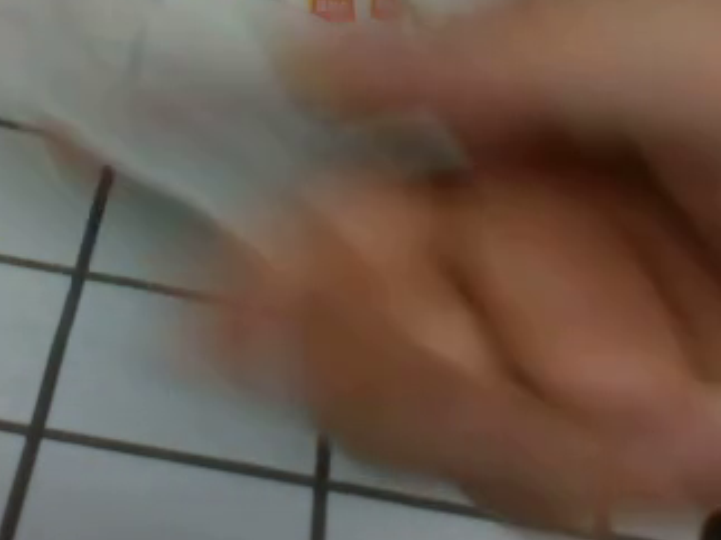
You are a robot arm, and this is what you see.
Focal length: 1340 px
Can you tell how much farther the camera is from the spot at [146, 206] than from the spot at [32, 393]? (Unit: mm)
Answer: 38mm
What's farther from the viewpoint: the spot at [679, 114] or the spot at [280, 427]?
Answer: the spot at [280, 427]
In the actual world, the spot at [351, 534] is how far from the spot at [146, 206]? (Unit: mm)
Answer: 78mm
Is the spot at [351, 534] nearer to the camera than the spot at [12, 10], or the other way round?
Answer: the spot at [351, 534]
